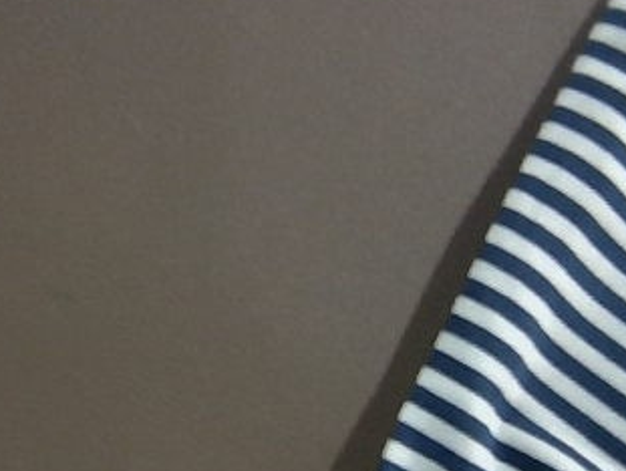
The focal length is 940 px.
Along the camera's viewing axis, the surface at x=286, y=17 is 0.17 m out.
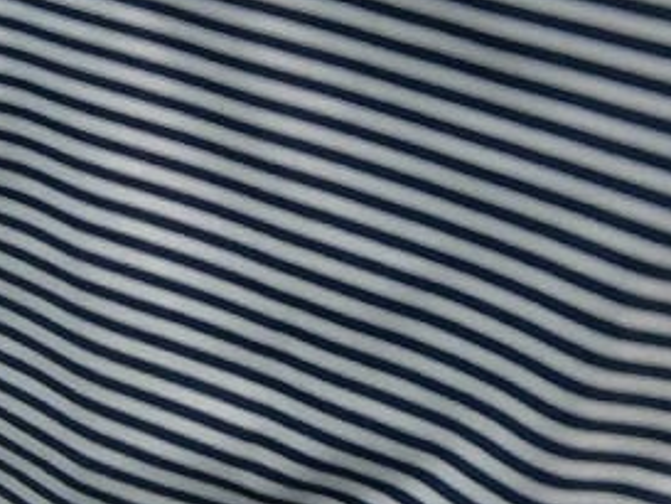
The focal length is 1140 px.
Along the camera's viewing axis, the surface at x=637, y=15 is 0.22 m out.
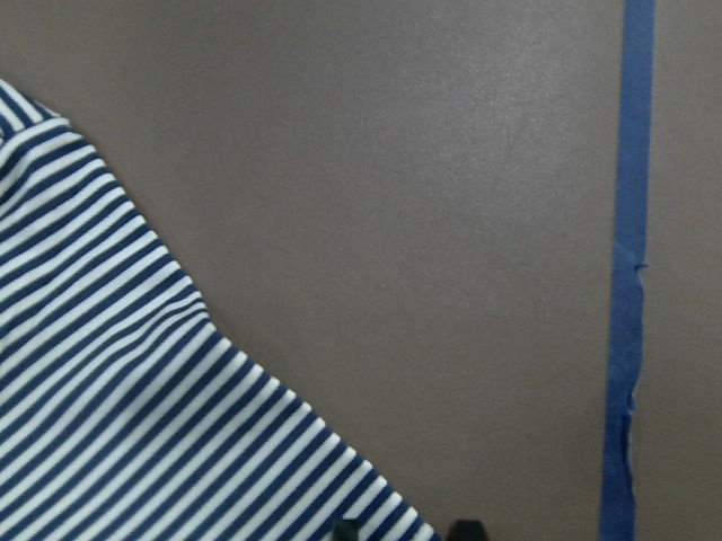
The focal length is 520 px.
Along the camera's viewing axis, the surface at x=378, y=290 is 0.17 m out.
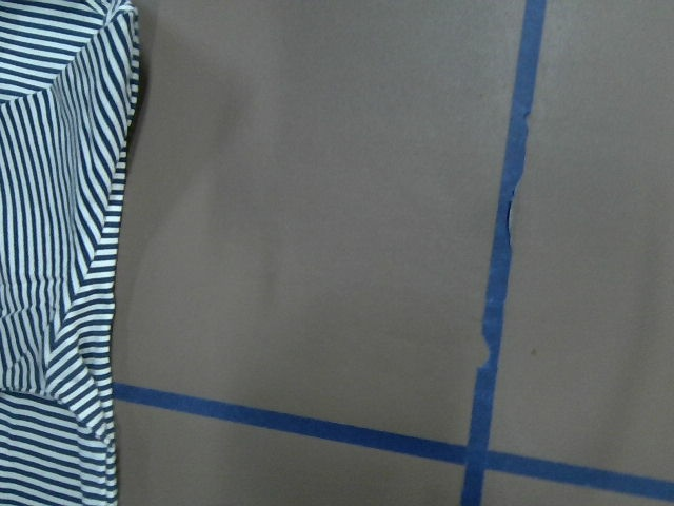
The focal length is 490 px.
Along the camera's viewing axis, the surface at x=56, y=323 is 0.27 m out.
